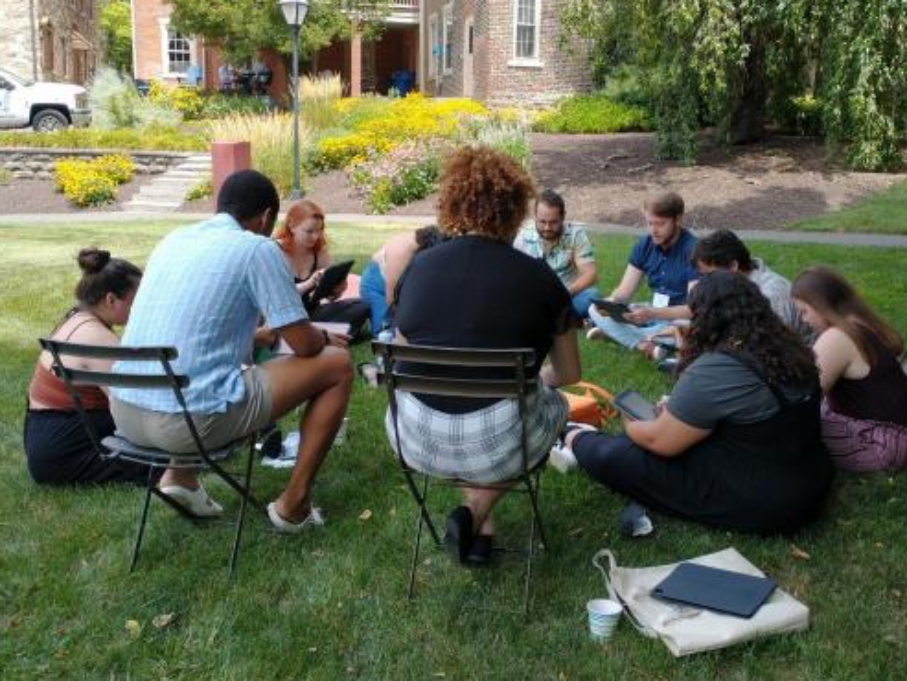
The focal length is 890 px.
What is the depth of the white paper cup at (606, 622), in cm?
279.3
